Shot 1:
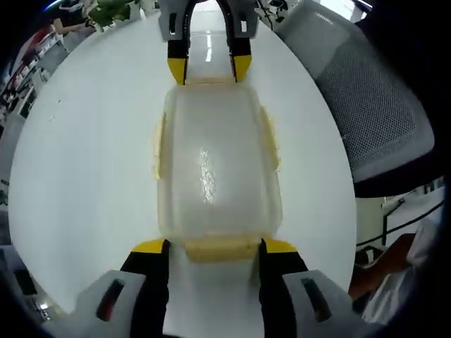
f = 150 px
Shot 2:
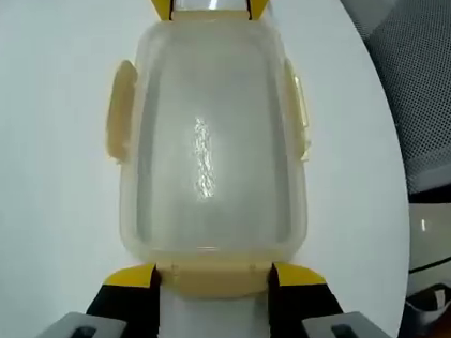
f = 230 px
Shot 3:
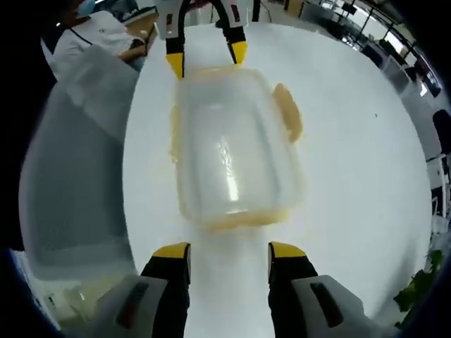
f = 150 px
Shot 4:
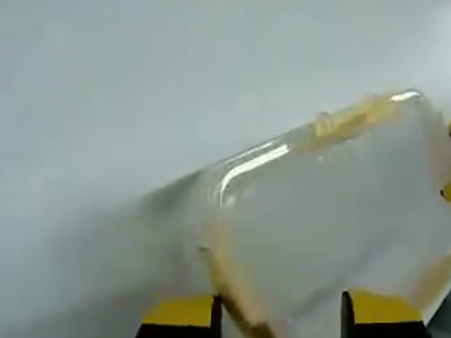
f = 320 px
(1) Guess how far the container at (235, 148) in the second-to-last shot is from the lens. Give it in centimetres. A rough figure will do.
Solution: 20 cm
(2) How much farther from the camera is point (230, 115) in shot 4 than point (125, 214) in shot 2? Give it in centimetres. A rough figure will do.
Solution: 5 cm
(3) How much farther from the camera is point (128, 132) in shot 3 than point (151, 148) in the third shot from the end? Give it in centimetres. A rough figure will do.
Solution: 7 cm
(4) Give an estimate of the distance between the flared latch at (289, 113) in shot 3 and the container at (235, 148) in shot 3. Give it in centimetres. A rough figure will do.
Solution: 11 cm
